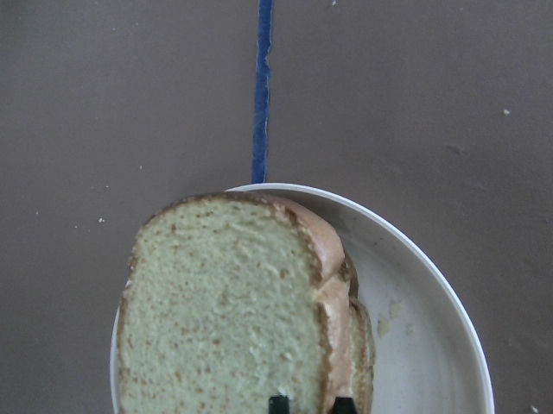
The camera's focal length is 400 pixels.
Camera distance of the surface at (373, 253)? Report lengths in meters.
0.211 meters
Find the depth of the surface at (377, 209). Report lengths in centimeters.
21.8 centimeters
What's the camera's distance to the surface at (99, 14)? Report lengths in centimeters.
31.1 centimeters
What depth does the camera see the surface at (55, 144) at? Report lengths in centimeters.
32.0 centimeters
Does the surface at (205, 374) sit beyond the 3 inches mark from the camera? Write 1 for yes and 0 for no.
1
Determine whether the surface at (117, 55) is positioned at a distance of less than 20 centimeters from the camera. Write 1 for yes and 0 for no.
0
